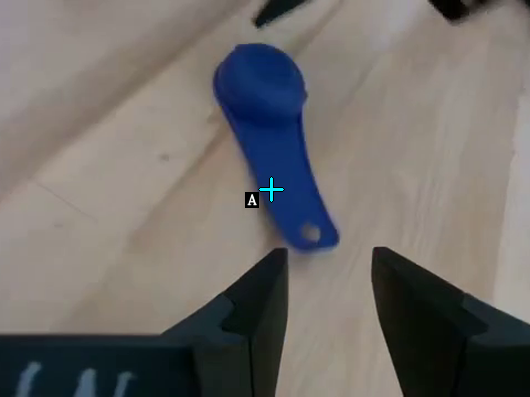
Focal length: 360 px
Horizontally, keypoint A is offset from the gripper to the left.
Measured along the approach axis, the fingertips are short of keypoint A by 7.3 cm.
